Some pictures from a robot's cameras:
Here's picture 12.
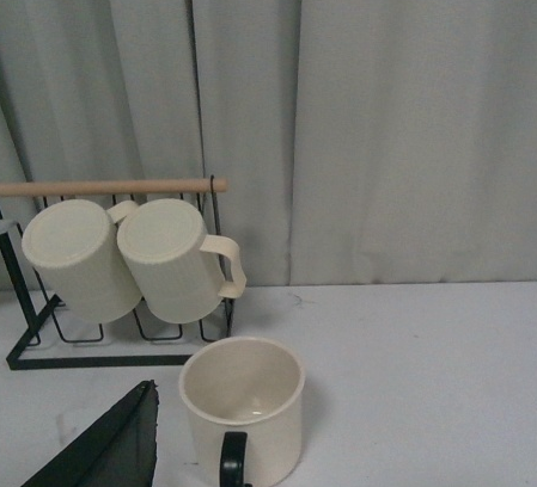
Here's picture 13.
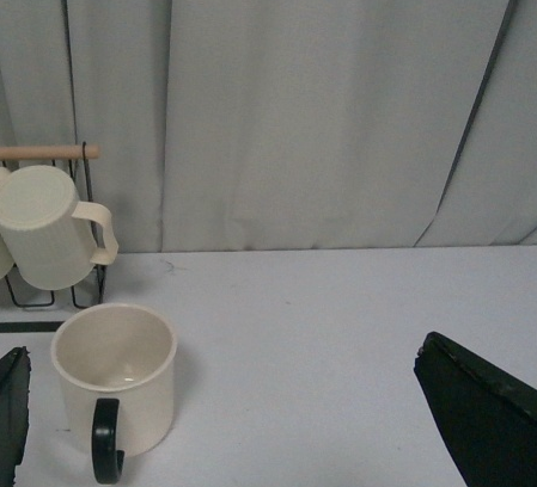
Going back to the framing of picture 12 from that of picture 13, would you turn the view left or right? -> Left.
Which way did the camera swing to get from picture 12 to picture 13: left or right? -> Right.
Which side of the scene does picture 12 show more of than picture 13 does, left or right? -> Left.
